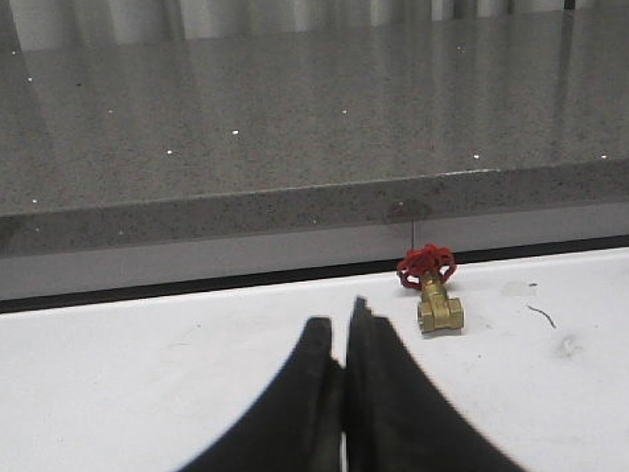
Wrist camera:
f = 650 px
more distant of point column 65, row 458 / point column 334, row 388: point column 65, row 458
point column 534, row 292 z distance from camera (centimeters): 56.3
depth order point column 242, row 197 vs point column 267, row 419 - farther: point column 242, row 197
point column 361, row 435 depth (centimeters): 9.3
point column 24, row 44 z distance from camera (centimeters): 110.7
